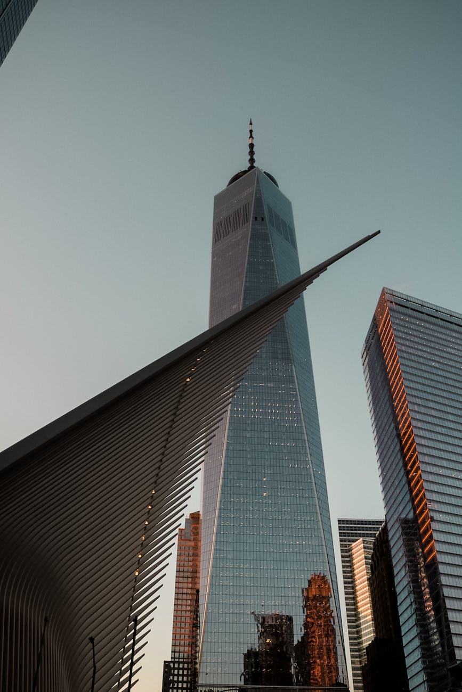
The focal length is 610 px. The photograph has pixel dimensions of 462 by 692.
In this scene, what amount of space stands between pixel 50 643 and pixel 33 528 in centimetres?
324

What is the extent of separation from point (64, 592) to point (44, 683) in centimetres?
243

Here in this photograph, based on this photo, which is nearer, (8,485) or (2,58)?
(8,485)

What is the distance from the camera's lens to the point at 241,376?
24.9 m

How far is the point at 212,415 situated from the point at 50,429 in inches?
258

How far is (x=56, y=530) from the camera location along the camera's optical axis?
18562 mm

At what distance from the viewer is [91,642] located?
1750 cm

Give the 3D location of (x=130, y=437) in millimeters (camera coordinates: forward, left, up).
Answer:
(21297, 3527, -3219)

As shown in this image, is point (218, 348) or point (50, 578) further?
point (218, 348)

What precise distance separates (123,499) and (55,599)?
12.1 feet

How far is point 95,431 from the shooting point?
2070cm

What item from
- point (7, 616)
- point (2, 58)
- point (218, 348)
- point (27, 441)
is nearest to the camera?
point (7, 616)

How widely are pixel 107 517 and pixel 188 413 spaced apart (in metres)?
4.97

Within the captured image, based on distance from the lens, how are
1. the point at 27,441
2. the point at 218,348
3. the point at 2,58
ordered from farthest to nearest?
the point at 2,58
the point at 218,348
the point at 27,441

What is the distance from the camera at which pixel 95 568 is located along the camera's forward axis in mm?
18547

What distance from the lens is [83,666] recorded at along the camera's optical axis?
18.3m

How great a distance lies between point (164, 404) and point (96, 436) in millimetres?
3027

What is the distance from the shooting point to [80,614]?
717 inches

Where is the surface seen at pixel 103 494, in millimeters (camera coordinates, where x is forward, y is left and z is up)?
(19875, 4180, -4868)

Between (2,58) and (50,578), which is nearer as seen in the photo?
(50,578)

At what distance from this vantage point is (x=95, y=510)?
1945cm

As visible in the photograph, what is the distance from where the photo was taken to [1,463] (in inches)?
688

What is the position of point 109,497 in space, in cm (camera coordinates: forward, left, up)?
(1997, 399, -500)
